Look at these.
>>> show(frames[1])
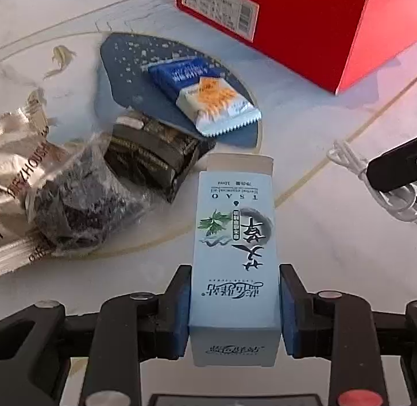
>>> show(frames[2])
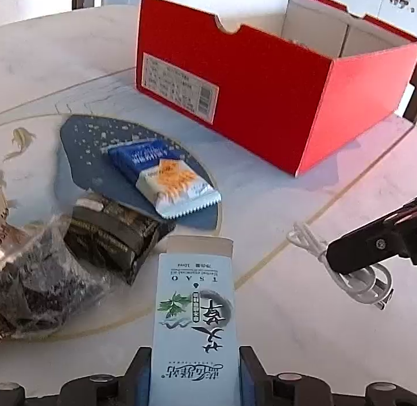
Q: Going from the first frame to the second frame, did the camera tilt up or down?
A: up
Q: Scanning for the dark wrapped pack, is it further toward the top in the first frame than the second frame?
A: yes
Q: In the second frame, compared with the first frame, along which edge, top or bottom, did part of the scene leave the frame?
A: bottom
